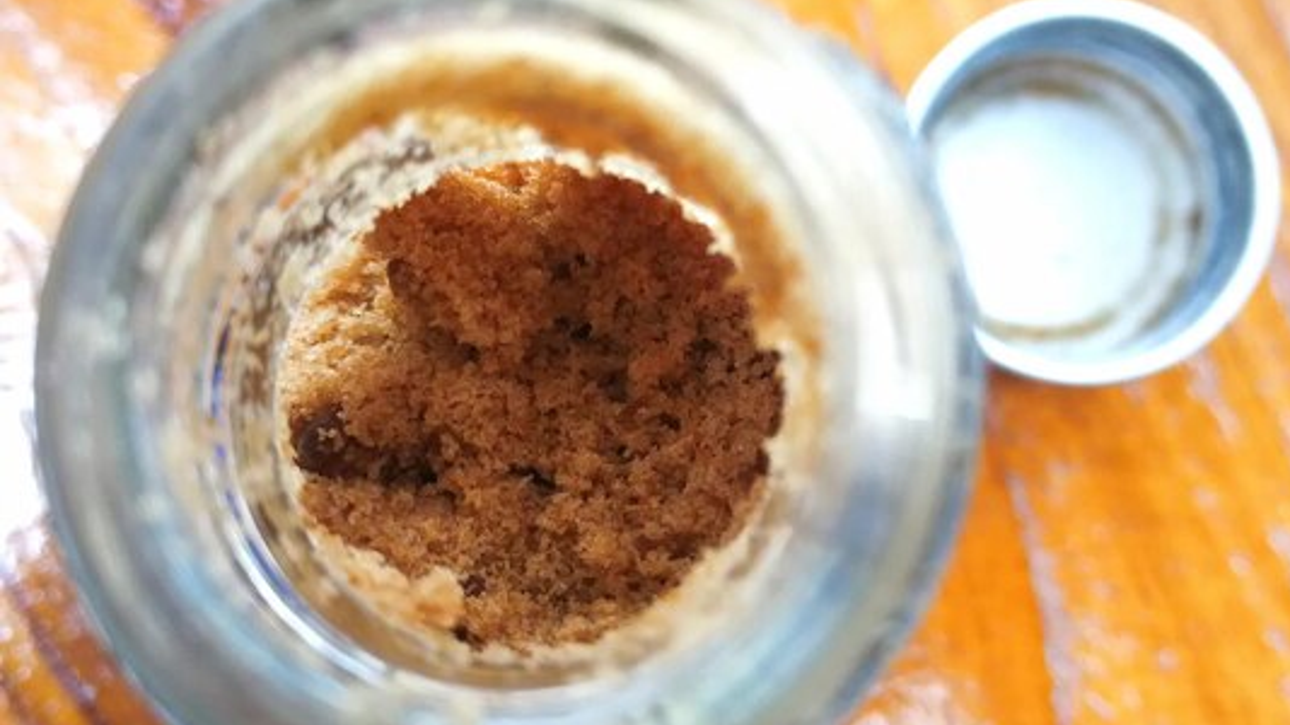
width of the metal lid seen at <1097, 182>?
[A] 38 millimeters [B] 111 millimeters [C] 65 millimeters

A

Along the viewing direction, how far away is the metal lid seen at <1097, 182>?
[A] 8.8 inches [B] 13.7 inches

A

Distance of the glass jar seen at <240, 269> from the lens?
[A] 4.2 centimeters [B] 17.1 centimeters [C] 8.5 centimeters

B

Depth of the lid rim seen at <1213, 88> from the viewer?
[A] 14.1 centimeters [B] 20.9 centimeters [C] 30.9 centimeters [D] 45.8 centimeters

B

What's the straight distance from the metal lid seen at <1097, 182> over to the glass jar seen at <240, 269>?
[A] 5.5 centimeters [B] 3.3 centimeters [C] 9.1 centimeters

C

